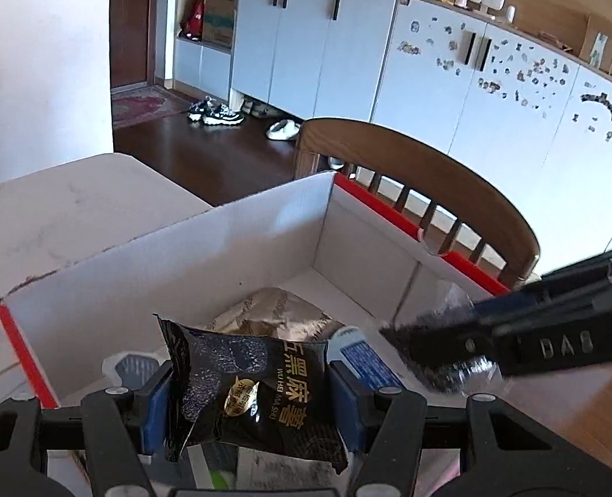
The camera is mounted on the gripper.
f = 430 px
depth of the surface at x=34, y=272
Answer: The surface at x=34, y=272 sits about 35 centimeters away.
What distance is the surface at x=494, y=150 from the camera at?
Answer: Roughly 165 centimeters.
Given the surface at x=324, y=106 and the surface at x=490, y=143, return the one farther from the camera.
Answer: The surface at x=324, y=106 is the more distant one.
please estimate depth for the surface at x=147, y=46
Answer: Close to 272 centimeters.
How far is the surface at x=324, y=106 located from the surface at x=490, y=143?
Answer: That's roughly 88 centimeters.
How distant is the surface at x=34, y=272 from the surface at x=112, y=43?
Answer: approx 280 centimeters
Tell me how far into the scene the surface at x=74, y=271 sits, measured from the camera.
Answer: Close to 22 centimeters.
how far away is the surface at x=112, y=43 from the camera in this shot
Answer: Approximately 249 centimeters.
